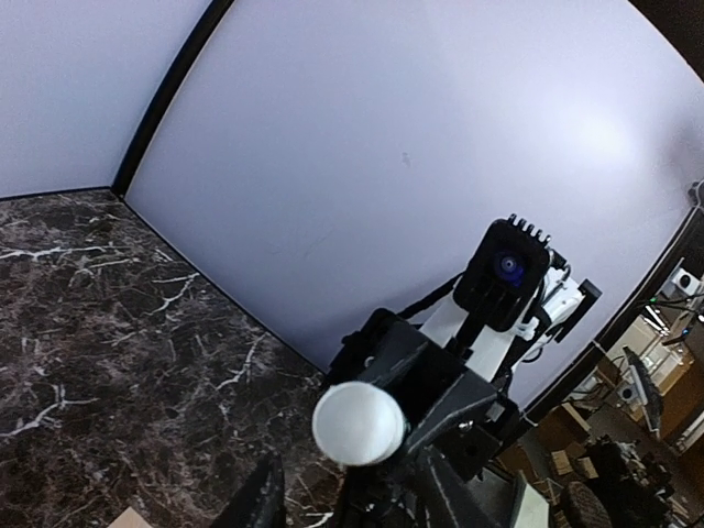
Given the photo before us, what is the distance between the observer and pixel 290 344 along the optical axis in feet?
2.49

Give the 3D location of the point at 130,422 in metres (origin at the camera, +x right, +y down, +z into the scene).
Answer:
(-0.240, 0.178, 0.355)

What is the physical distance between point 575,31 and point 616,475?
3431mm

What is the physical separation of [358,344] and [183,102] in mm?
722

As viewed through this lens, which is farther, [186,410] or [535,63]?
[535,63]

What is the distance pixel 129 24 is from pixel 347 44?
399mm

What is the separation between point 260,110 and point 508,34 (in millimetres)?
485

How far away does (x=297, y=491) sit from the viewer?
16.53 inches

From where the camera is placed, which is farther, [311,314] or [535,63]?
[311,314]

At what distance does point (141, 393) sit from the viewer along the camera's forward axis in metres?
0.40

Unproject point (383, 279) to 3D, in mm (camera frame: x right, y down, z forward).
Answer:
(74, 27, 687)

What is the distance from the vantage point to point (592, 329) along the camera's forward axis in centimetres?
61.0

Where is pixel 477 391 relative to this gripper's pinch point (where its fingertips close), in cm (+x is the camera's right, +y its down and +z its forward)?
(5.9, 0.3, 6.7)

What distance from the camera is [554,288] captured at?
40.2 cm

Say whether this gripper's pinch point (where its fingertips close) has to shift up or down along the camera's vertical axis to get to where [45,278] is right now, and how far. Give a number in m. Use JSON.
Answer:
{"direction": "up", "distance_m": 0.035}

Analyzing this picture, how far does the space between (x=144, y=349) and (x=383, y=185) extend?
0.47 meters

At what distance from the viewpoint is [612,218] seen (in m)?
0.56

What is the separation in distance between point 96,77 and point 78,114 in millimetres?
76

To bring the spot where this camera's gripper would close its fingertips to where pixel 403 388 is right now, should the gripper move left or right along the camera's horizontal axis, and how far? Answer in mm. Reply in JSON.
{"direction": "right", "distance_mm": 24}

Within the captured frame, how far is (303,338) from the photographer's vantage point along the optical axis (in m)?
0.75

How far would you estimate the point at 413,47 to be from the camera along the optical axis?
58.5cm

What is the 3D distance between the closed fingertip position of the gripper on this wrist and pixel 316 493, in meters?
0.42

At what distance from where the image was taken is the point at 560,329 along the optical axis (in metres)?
0.45

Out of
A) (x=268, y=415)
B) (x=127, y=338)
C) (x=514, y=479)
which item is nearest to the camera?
(x=127, y=338)

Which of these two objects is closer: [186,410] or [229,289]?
[186,410]

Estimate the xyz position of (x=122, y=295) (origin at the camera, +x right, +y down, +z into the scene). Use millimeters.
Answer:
(-333, 45, 505)

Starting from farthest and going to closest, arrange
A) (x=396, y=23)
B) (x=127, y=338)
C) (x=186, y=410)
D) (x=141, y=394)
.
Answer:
(x=396, y=23) → (x=127, y=338) → (x=186, y=410) → (x=141, y=394)
